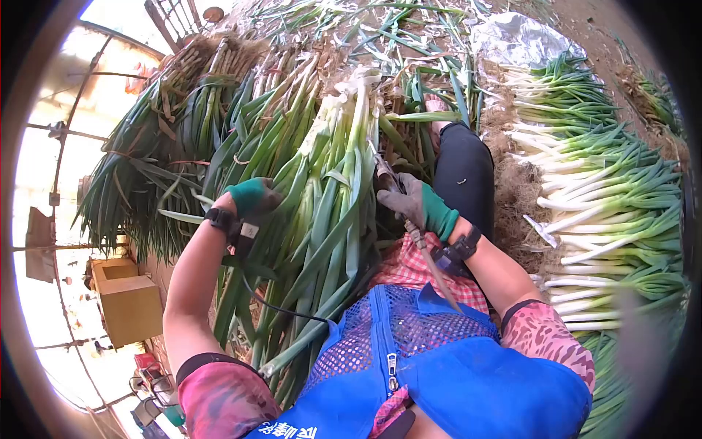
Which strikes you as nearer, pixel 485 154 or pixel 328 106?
pixel 485 154

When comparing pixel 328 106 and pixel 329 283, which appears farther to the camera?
pixel 328 106

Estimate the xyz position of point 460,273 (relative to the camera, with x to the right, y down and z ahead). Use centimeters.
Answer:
(18.9, 8.7, 36.8)

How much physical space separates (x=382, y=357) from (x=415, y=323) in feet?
0.207

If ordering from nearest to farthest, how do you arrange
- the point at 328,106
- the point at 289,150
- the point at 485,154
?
the point at 485,154
the point at 328,106
the point at 289,150

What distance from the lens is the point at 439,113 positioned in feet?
1.874

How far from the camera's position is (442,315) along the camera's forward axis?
0.254 metres

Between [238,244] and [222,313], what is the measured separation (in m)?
0.122

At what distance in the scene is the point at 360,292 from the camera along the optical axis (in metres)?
0.407

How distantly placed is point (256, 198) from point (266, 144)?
0.301 meters

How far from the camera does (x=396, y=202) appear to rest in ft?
1.198

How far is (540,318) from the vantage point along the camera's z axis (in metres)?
0.204

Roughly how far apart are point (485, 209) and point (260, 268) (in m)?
0.445

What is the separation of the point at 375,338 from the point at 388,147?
52.0cm

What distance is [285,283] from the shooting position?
0.418 m

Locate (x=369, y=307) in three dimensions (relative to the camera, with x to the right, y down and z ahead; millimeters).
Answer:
(23, 129, 336)

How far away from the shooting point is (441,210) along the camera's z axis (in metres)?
0.351

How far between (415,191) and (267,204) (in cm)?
25.9

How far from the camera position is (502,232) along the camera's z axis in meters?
0.632

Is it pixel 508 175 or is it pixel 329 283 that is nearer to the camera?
pixel 329 283

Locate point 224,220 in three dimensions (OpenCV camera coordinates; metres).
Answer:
(-0.202, -0.008, 0.305)

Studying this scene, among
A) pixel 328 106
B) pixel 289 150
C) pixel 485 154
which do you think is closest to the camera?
pixel 485 154

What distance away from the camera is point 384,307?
32.7 centimetres
